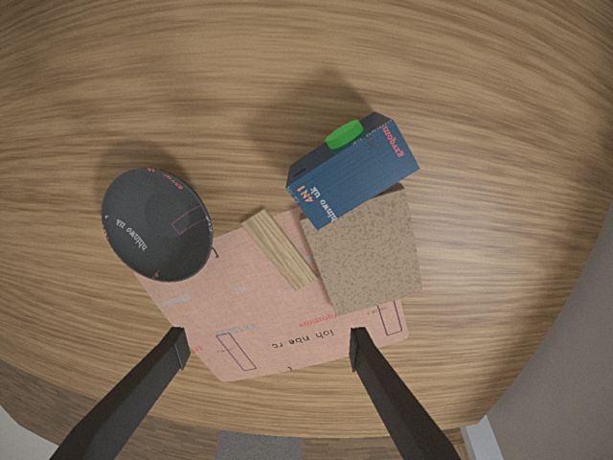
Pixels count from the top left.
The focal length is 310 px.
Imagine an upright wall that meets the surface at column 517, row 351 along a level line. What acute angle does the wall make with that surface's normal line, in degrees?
about 0 deg
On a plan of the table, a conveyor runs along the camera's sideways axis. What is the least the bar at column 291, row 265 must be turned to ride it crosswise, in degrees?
about 33 deg
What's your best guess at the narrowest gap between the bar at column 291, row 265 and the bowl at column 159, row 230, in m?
about 0.03 metres
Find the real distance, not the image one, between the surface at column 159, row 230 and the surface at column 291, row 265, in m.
about 0.15 metres
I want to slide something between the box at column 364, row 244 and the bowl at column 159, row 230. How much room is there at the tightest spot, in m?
about 0.08 metres
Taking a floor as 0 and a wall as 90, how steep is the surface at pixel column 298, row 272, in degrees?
about 0 deg
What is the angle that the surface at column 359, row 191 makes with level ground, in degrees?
about 0 deg
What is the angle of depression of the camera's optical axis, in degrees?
about 63 deg
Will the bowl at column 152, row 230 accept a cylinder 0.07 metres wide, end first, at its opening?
yes
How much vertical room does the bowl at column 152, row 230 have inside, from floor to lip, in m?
about 0.03 metres
